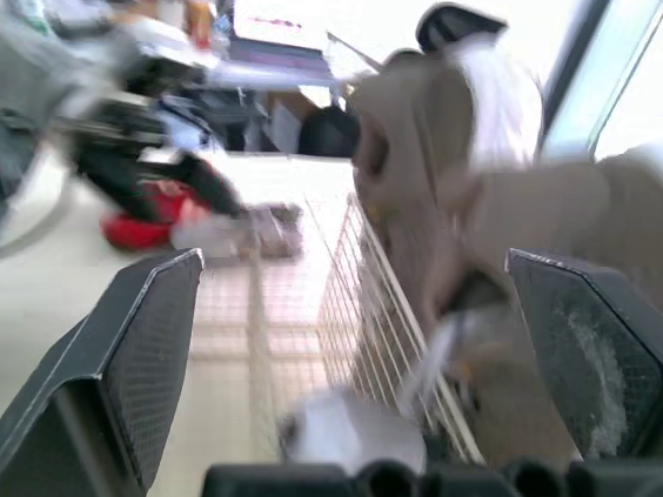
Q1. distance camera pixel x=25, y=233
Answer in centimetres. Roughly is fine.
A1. 52 centimetres

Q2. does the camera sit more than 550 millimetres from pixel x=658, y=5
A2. yes

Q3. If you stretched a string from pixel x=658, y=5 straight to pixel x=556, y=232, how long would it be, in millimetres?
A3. 1062 millimetres

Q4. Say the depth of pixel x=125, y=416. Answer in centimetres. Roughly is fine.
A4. 6 centimetres

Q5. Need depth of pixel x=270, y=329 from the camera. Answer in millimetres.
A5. 470 millimetres

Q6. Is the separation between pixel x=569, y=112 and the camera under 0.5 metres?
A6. no

